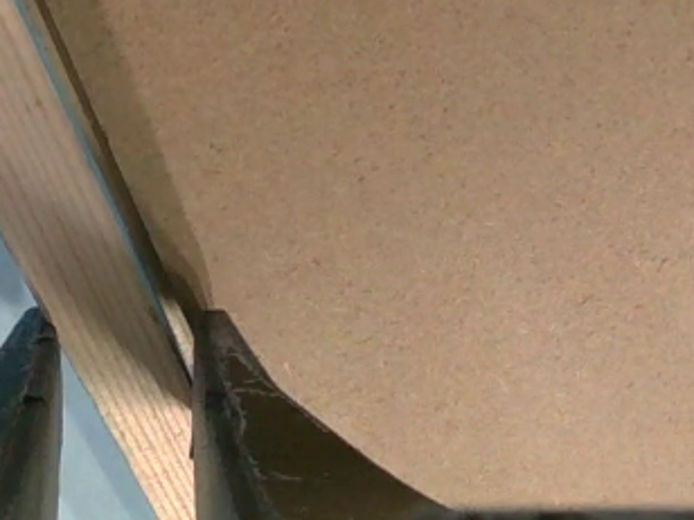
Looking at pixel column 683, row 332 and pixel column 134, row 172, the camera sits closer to pixel column 134, row 172.
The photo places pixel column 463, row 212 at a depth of 165 millimeters.
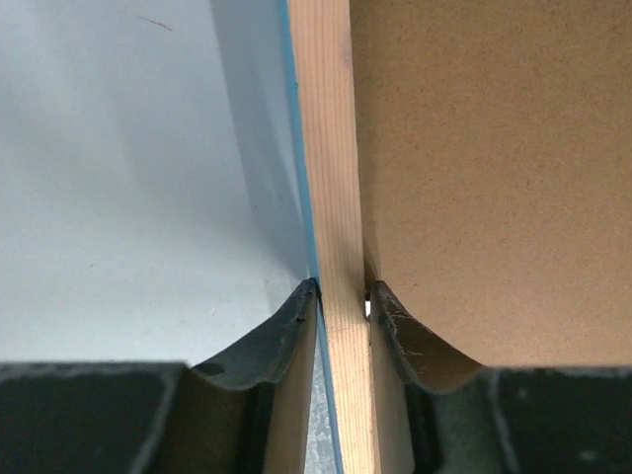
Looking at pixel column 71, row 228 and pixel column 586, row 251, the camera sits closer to pixel column 71, row 228.
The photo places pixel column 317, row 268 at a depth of 146 millimeters.
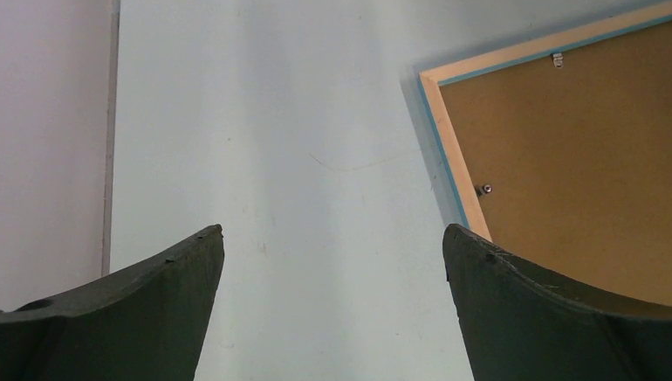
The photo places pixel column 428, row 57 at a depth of 393 millimeters.
